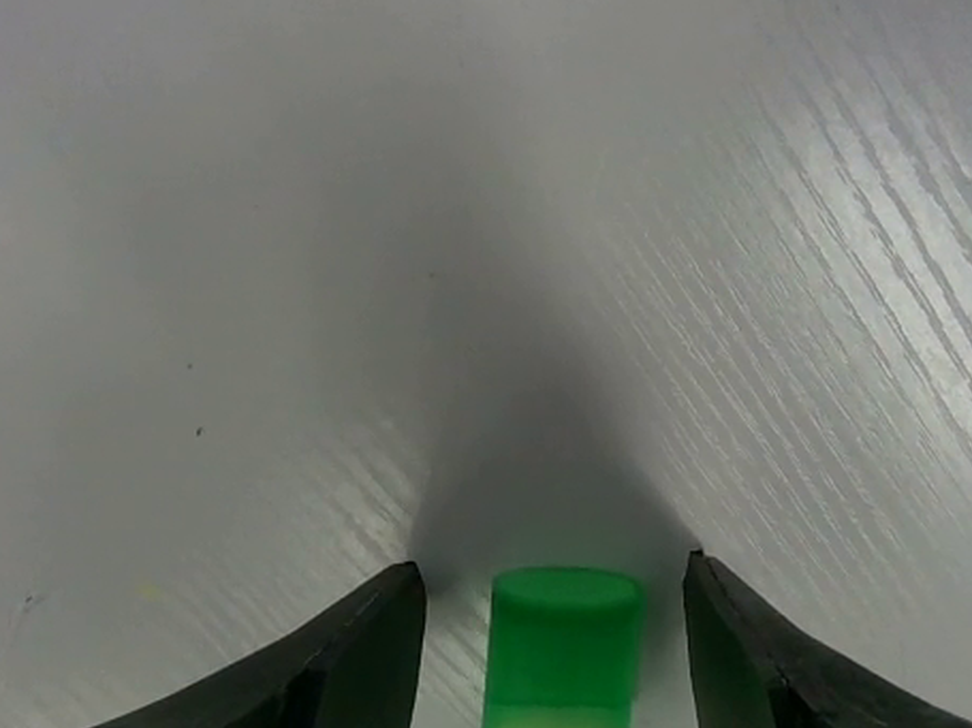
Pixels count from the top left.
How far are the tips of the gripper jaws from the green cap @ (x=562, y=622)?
Roughly 0.4 in
